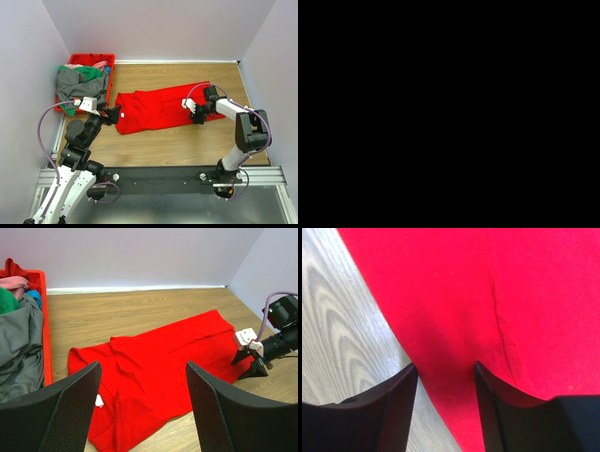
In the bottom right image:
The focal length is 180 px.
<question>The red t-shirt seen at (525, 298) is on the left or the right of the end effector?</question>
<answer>For the red t-shirt seen at (525, 298), it's right.</answer>
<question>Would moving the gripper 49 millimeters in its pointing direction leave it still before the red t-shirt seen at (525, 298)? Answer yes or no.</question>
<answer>no</answer>
